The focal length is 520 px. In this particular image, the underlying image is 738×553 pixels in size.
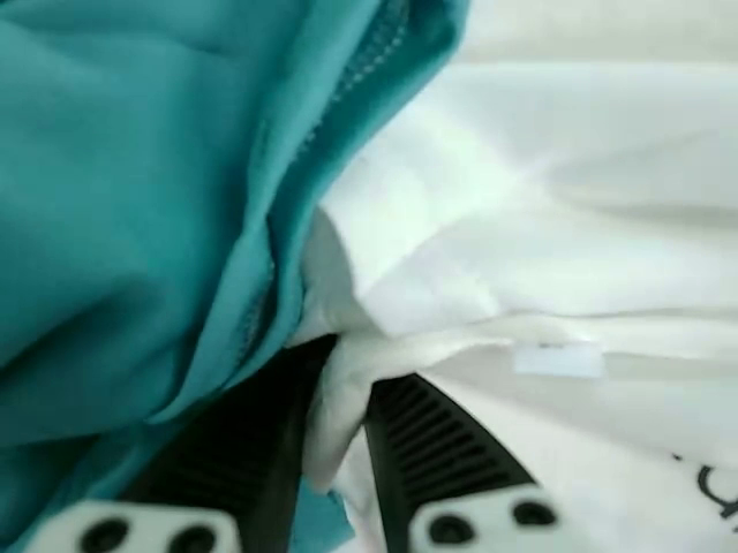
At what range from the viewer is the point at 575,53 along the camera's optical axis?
0.087 meters

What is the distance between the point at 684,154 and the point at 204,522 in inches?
3.90

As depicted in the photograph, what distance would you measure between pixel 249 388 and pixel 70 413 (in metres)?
0.032

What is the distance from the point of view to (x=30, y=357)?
0.078 meters

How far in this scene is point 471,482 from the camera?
0.084m

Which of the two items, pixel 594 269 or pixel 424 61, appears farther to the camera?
pixel 594 269

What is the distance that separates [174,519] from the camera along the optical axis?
0.069 metres

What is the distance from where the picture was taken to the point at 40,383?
0.079m

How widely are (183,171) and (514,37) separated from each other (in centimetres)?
5.7

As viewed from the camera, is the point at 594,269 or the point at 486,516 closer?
the point at 486,516

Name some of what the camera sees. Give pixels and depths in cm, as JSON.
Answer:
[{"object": "teal shirt", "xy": [140, 174], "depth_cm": 7.7}]

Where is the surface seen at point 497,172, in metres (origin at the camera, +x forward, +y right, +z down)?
(0.097, 0.024, -0.019)

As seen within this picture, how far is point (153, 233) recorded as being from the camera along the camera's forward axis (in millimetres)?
76

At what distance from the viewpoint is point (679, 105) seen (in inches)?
3.54

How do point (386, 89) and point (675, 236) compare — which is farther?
point (675, 236)

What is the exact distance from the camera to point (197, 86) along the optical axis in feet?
0.265

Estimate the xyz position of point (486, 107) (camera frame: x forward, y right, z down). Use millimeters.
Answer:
(90, 20, -29)

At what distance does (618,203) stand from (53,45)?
0.098 metres
